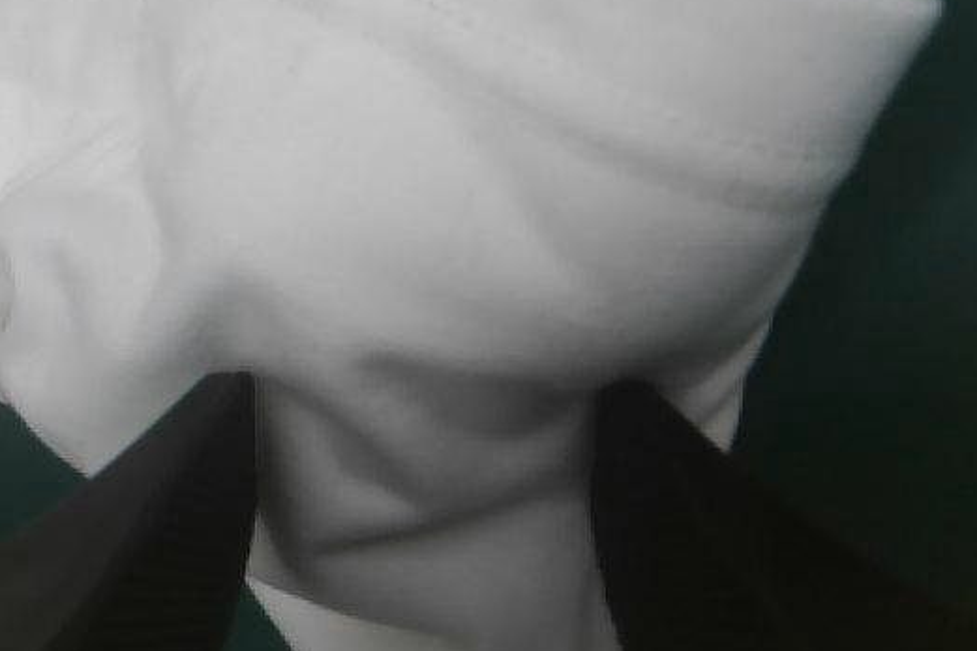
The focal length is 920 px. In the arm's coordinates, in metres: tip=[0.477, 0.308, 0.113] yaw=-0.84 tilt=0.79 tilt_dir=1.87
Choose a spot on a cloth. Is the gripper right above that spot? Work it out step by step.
Cloth: pixel (383, 130)
Spot straight below the gripper: (426, 442)
Offset right in the image ~ -0.006 m
Offset up in the image ~ 0.041 m
Image right, in the arm's axes = (cos(yaw), sin(yaw)) = (cos(-0.84), sin(-0.84)) = (0.667, -0.745)
Image up, in the arm's axes = (-sin(yaw), cos(yaw)) = (0.745, 0.667)
Move = offset right * image right + offset up * image up = -0.006 * (0.667, -0.745) + 0.041 * (0.745, 0.667) = (0.027, 0.032) m
Goal = tip + move = (0.477, 0.308) + (0.027, 0.032) = (0.504, 0.340) m
Distance to move = sqrt(0.027**2 + 0.032**2) = 0.042 m
Lined up (within 0.02 m)? 0.042 >= 0.02, so no
